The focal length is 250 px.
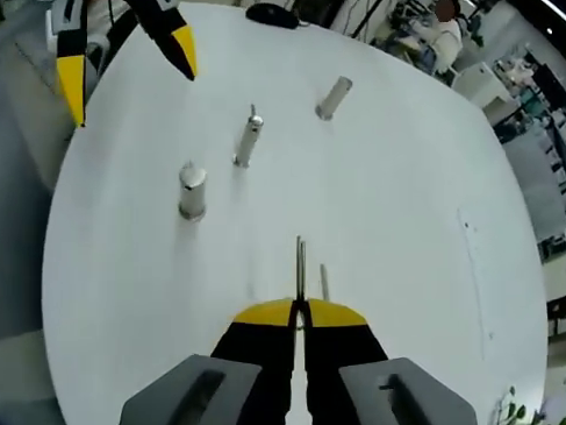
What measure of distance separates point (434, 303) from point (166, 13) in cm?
43.2

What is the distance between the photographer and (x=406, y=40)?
1.435 meters

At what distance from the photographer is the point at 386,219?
28.8 cm

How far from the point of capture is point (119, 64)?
24.1 centimetres

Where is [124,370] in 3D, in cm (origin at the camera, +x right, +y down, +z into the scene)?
(-13.2, 13.5, 14.2)

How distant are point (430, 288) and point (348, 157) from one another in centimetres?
20.8

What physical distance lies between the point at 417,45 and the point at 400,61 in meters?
1.486

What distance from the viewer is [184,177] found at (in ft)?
0.515

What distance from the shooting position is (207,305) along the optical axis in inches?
7.47

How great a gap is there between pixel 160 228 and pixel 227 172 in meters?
0.086

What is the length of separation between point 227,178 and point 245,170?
0.072 feet

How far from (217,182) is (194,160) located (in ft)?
0.113

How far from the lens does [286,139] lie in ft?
0.924

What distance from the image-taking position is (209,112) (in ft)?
0.856

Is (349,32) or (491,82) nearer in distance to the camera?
(349,32)

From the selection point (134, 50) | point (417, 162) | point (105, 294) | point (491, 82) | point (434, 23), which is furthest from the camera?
point (491, 82)

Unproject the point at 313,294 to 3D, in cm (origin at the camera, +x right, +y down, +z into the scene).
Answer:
(2.8, 7.8, 22.4)

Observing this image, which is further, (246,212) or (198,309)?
(246,212)

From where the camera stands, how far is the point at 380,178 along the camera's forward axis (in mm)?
311

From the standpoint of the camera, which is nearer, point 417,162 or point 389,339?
point 389,339

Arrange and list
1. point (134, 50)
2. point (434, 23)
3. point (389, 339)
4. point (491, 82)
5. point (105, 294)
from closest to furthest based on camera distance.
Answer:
point (105, 294), point (389, 339), point (134, 50), point (434, 23), point (491, 82)

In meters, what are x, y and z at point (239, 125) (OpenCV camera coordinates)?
(-0.050, -0.099, 0.267)

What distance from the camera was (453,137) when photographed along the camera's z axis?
18.11 inches
